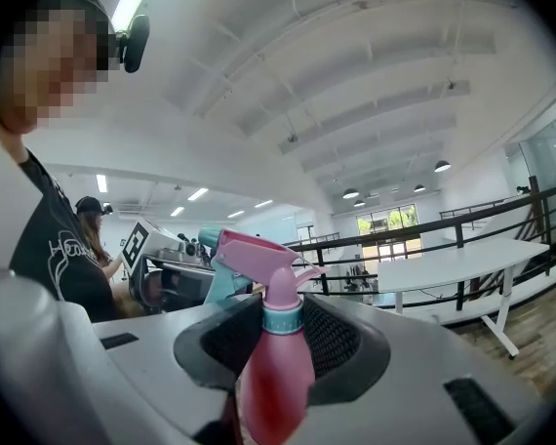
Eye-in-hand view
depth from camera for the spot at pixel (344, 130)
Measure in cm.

about 362 cm

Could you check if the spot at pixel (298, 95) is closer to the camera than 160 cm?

no

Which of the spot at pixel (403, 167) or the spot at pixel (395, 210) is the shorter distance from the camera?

the spot at pixel (403, 167)

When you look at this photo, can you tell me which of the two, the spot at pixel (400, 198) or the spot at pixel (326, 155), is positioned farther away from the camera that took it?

the spot at pixel (400, 198)

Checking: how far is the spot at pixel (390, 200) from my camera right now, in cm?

about 604 cm

